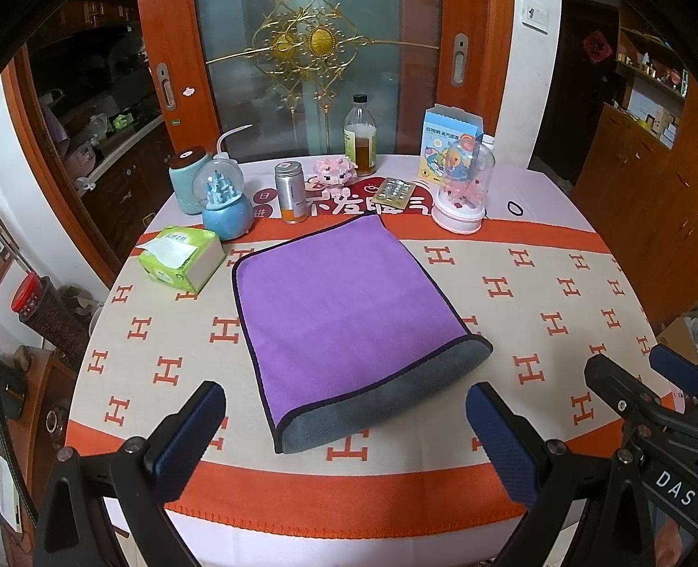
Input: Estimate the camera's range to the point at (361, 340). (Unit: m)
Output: 0.371 m or so.
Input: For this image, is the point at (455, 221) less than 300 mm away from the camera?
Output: no
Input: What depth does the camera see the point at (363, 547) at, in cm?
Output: 20.8 cm, roughly.
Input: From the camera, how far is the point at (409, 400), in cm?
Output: 30.9 cm.
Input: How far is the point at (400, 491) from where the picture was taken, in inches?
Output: I'd estimate 9.9 in.
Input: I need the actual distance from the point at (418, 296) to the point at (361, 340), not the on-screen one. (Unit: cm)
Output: Estimated: 11.4 cm.
